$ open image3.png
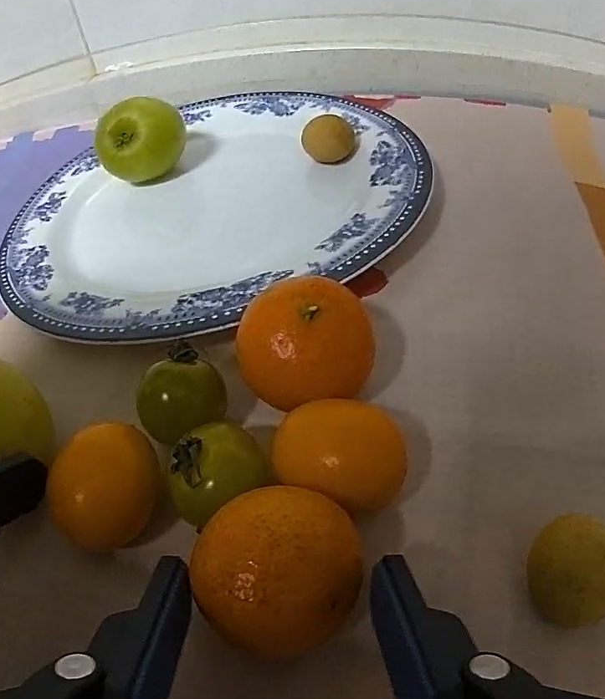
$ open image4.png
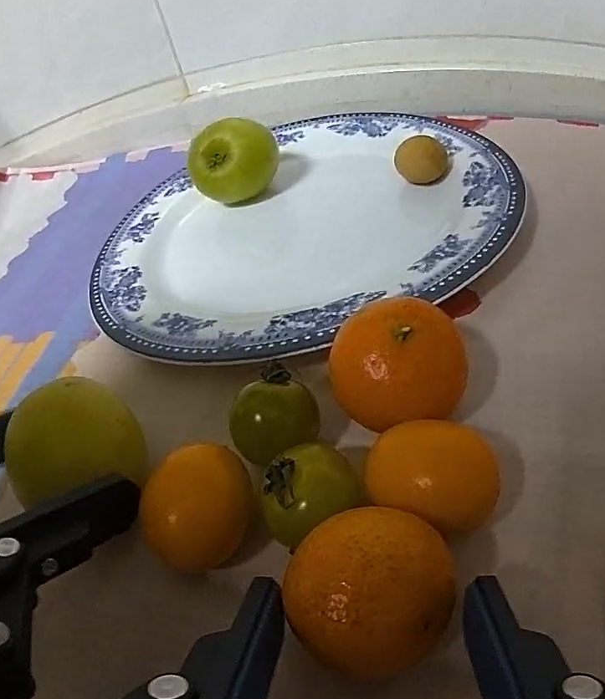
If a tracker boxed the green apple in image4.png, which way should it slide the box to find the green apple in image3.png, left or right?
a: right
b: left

b: left

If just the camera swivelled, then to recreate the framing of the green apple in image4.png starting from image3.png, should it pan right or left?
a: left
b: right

a: left

